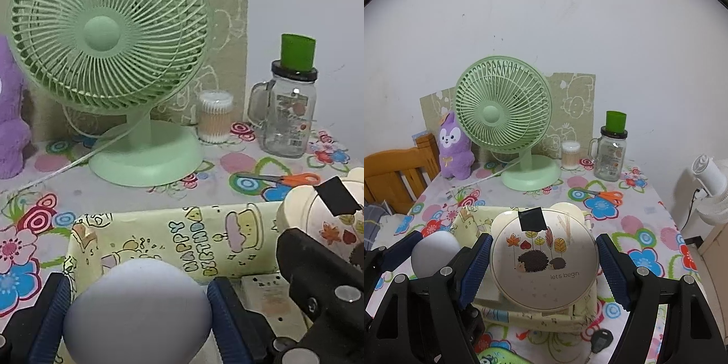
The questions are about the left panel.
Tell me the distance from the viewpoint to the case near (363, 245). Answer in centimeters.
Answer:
10.4 cm
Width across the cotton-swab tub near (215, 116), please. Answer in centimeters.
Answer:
5.6 cm
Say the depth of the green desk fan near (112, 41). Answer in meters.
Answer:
0.276 m
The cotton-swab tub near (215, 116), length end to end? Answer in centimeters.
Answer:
8.8 cm
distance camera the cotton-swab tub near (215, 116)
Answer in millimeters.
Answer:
489 mm
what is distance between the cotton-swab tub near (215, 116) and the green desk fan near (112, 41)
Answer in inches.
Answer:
10.2 in
